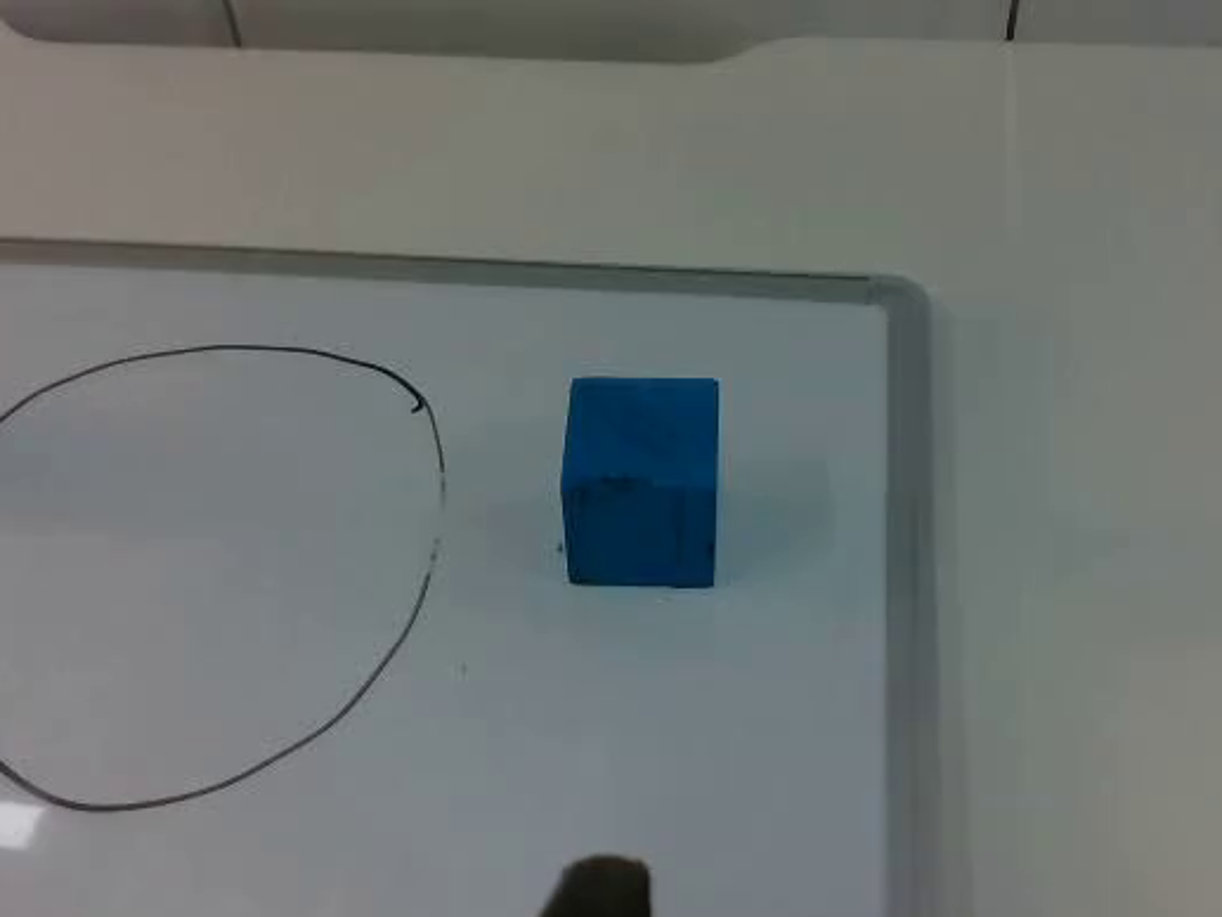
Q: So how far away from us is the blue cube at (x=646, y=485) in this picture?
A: 0.438 m
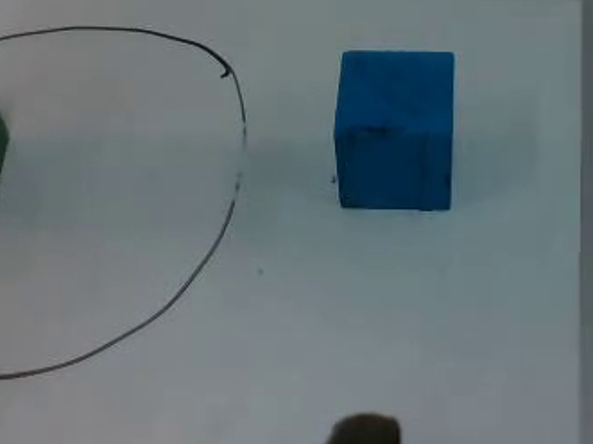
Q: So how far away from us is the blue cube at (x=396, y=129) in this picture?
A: 0.438 m
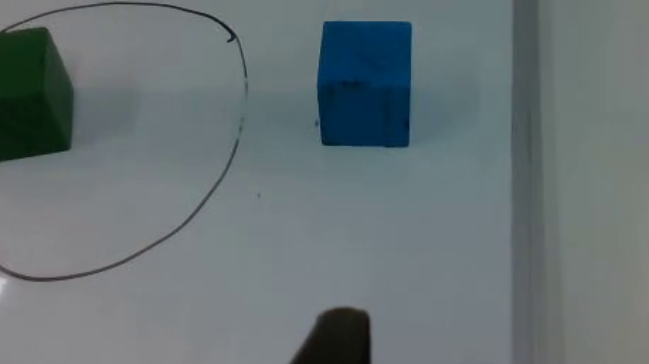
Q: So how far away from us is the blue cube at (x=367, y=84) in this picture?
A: 0.438 m
